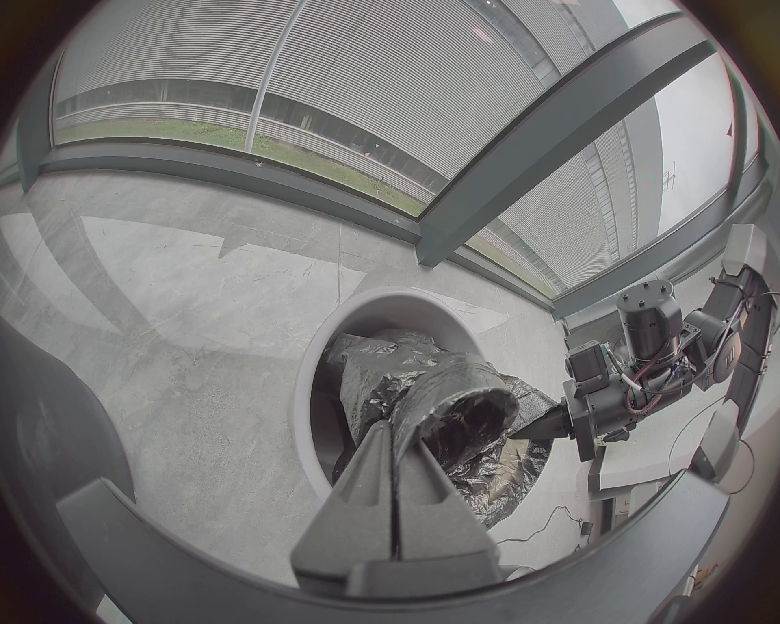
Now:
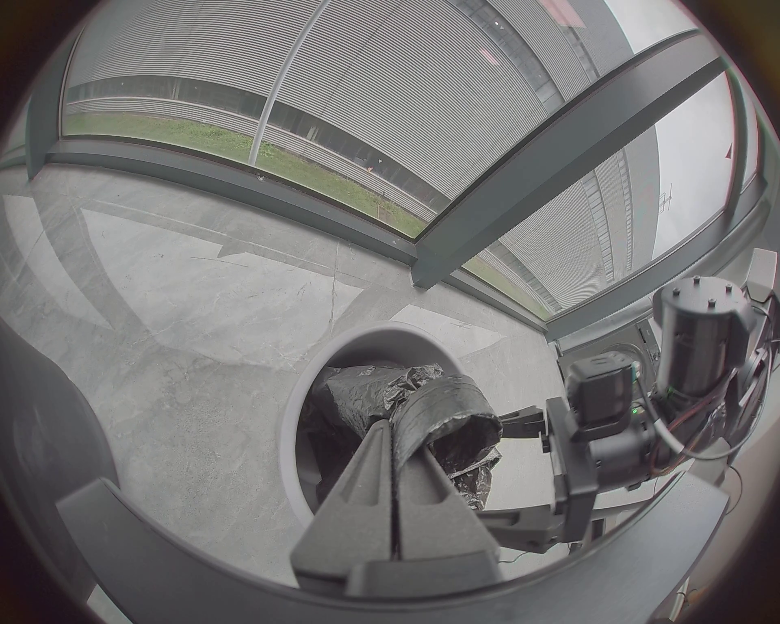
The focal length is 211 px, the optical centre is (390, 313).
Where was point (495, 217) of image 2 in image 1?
[498, 190]
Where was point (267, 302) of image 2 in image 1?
[273, 284]
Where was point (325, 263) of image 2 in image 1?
[329, 244]
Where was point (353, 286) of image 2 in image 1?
[358, 266]
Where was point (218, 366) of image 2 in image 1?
[227, 350]
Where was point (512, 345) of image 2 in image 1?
[519, 323]
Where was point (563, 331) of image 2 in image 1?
[570, 310]
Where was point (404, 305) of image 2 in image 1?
[411, 284]
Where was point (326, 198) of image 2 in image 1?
[326, 180]
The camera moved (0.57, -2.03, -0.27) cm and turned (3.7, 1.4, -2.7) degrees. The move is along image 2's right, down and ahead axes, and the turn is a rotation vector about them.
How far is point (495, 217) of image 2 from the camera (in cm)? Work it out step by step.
In image 1: (498, 190)
Lens distortion: too large to triangulate
Depth ≈ 46.9 cm
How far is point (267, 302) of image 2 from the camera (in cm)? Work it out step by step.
In image 1: (273, 284)
Lens distortion: too large to triangulate
Depth ≈ 37.8 cm
